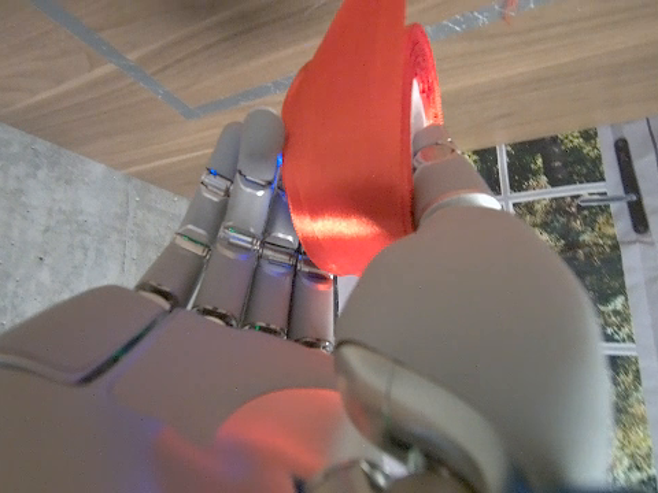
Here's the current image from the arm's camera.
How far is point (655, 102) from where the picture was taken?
Roughly 408 mm

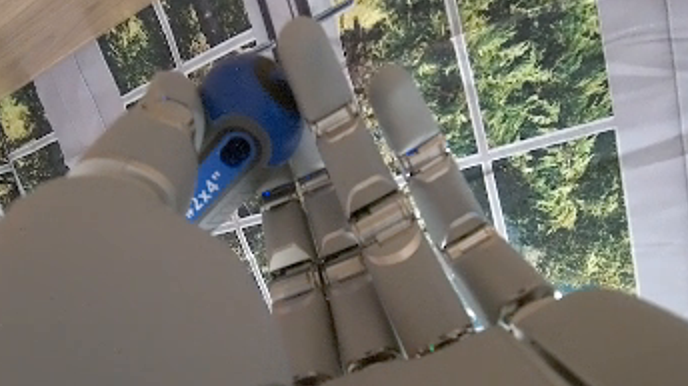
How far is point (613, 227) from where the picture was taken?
Roughly 472 mm

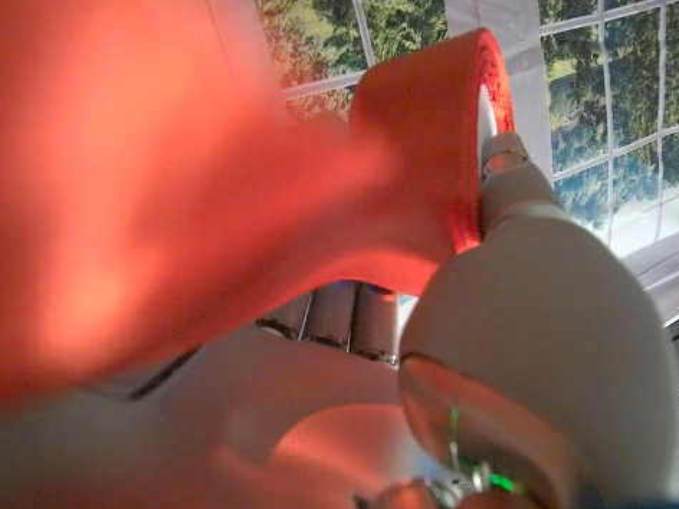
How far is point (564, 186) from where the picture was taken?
Roughly 504 mm

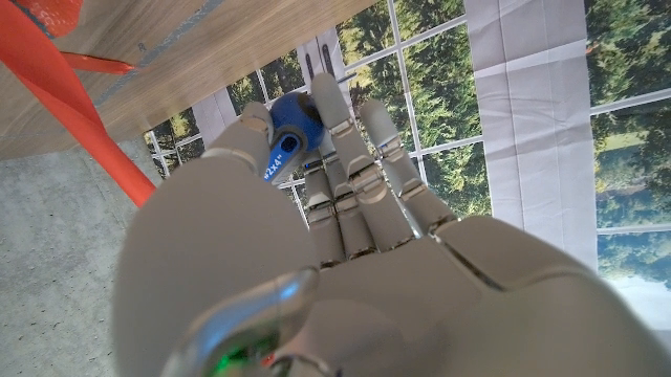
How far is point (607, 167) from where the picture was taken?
Roughly 392 mm

